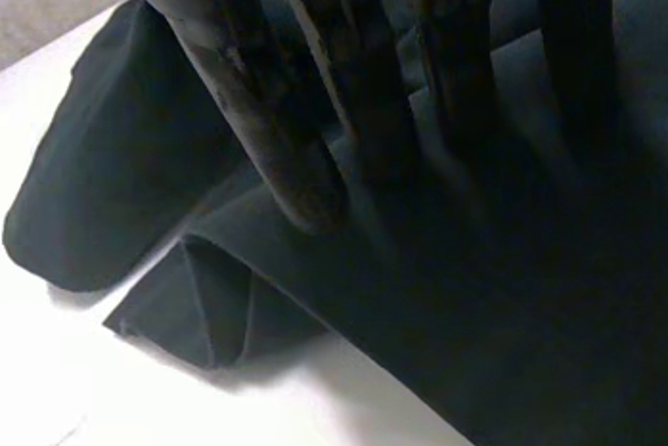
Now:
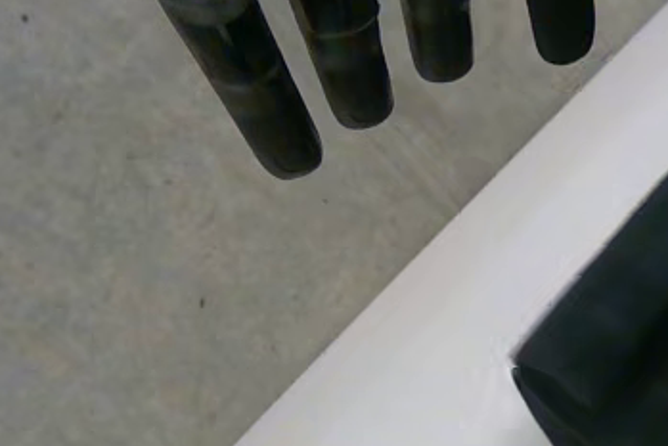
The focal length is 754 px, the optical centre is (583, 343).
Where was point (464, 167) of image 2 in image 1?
out of view
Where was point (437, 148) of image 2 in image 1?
out of view
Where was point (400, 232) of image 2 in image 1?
out of view
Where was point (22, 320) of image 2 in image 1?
out of view
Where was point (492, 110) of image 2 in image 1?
out of view
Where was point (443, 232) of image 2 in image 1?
out of view
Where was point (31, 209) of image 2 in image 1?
out of view
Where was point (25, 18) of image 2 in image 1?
out of view
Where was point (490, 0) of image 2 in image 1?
out of view
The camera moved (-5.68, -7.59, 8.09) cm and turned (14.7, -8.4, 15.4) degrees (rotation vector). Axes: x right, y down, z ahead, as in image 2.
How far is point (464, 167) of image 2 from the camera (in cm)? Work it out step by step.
In image 1: out of view, so can't triangulate
Depth ≈ 69.2 cm
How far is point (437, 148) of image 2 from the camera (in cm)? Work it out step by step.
In image 1: out of view, so can't triangulate
Depth ≈ 67.7 cm
